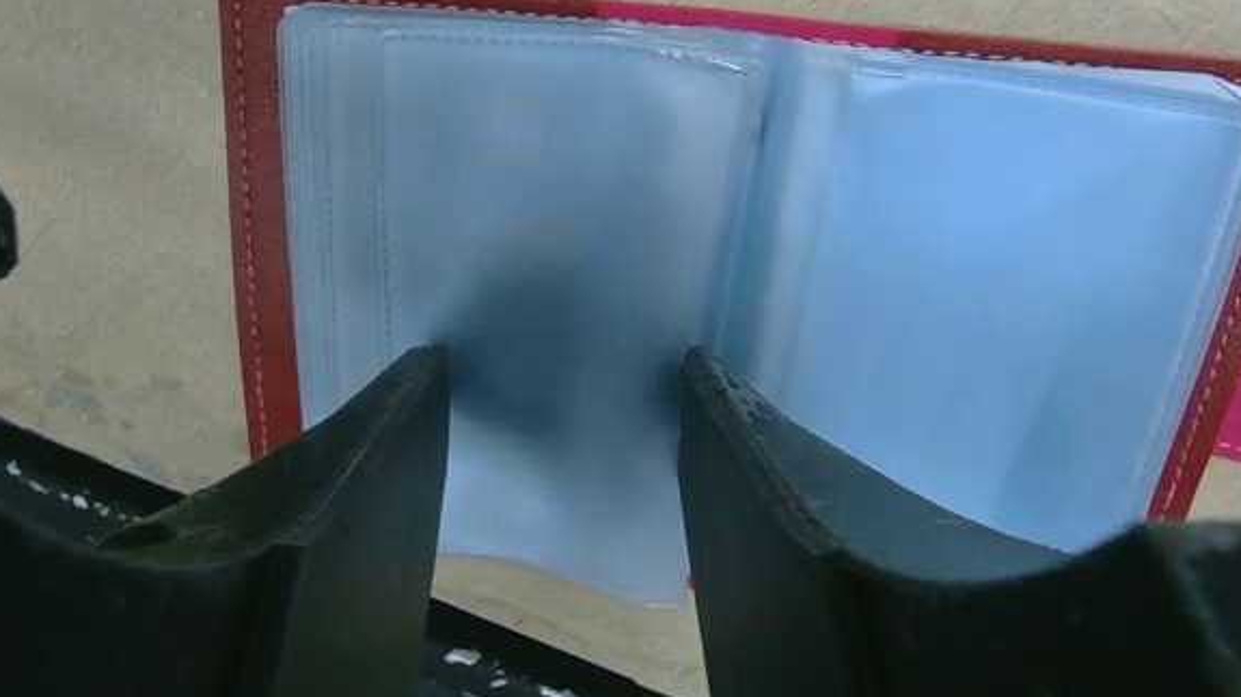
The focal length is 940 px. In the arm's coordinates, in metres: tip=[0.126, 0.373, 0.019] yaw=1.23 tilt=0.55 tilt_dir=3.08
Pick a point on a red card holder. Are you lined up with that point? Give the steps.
Red card holder: pixel (251, 225)
Where the gripper would land: (566, 369)
Offset right in the image: about -0.056 m
Offset up in the image: about 0.020 m
Image right, in the arm's axes = (cos(yaw), sin(yaw)) = (cos(1.23), sin(1.23)) = (0.334, 0.942)
Image up, in the arm's axes = (-sin(yaw), cos(yaw)) = (-0.942, 0.334)
Move = offset right * image right + offset up * image up = -0.056 * (0.334, 0.942) + 0.020 * (-0.942, 0.334) = (-0.038, -0.046) m
Goal = tip + move = (0.126, 0.373) + (-0.038, -0.046) = (0.088, 0.327) m
Distance to move = sqrt((-0.038)^2 + (-0.046)^2) = 0.060 m
Lined up (within 0.02 m)? 0.060 >= 0.02, so no
